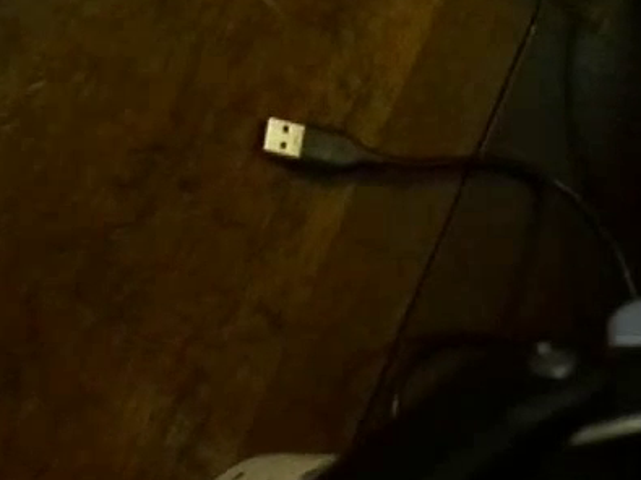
Point [422, 13] lies at roughly 43.8 cm from the camera.
Point [148, 349] lies at roughly 39.8 cm from the camera.
Point [51, 334] lies at roughly 38.6 cm from the camera.
Point [20, 96] lies at roughly 38.1 cm from the camera.
Point [268, 339] lies at roughly 41.4 cm from the camera.
Point [374, 13] lies at roughly 43.0 cm from the camera.
